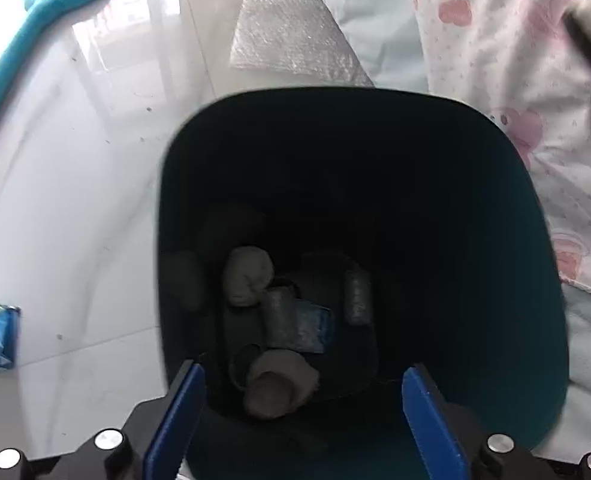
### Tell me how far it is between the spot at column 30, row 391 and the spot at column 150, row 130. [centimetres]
Somewhere around 39 centimetres.

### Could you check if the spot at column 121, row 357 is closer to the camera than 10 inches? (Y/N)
N

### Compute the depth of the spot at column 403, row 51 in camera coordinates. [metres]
Looks like 0.28 metres.

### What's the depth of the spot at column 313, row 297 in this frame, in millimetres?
Around 431 millimetres.

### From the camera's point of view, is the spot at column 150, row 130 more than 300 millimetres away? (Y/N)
Y

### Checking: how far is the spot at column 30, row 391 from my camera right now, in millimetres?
351 millimetres or so.

